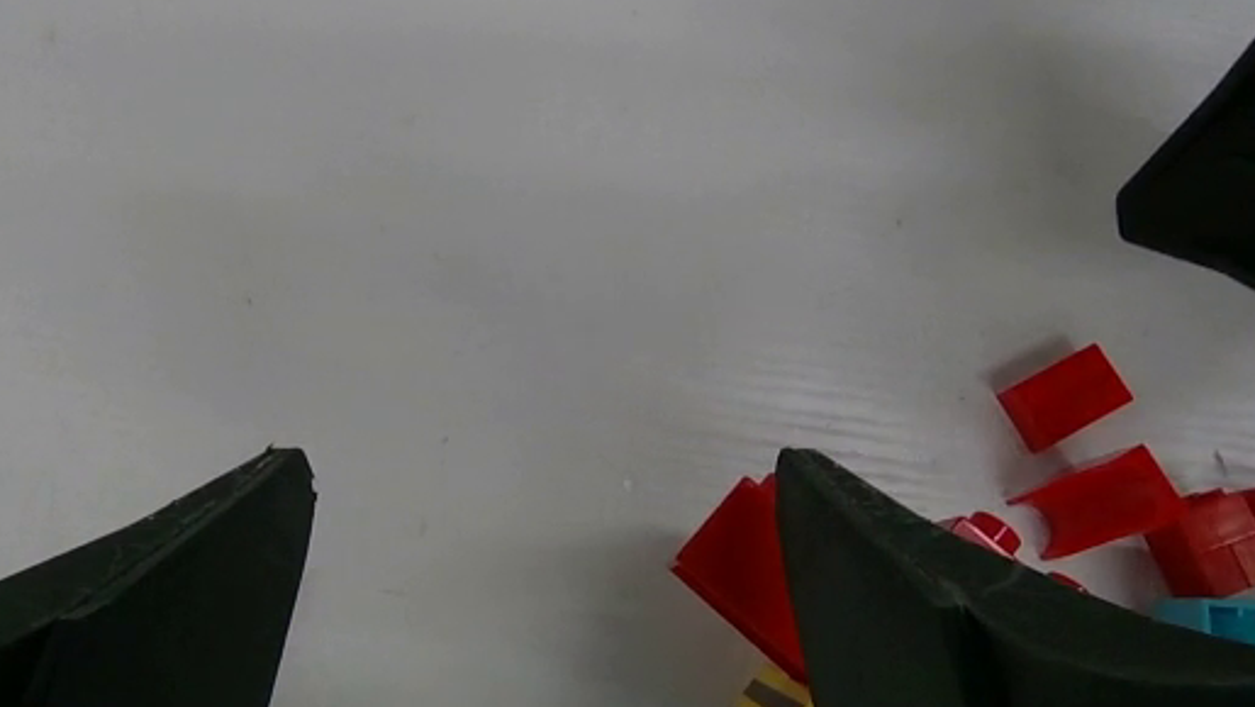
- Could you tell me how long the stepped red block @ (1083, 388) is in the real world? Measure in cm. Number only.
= 2.6
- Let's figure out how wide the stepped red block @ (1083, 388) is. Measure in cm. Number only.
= 1.6
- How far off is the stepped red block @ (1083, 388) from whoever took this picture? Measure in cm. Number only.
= 21.8
